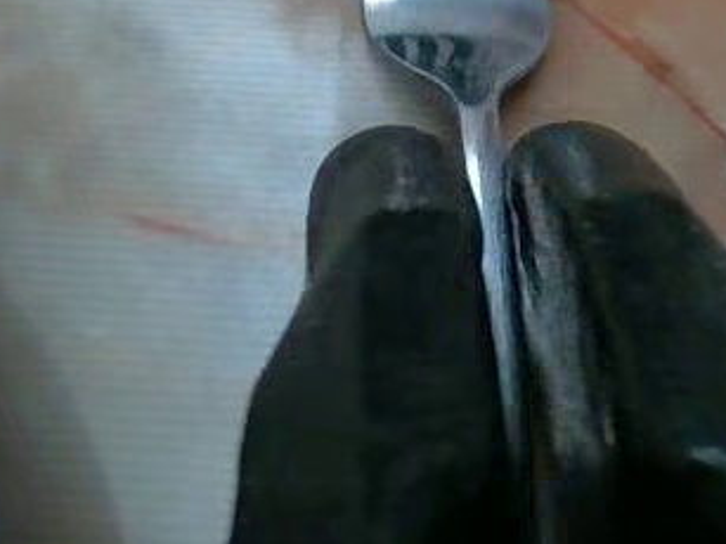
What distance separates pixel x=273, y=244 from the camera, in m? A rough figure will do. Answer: 0.11 m
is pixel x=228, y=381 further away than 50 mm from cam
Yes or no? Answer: yes
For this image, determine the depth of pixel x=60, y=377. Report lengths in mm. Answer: 101 mm
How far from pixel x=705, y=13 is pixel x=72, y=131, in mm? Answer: 85 mm
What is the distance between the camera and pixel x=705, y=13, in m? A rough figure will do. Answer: 0.13 m
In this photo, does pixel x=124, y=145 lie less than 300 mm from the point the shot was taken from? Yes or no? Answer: yes
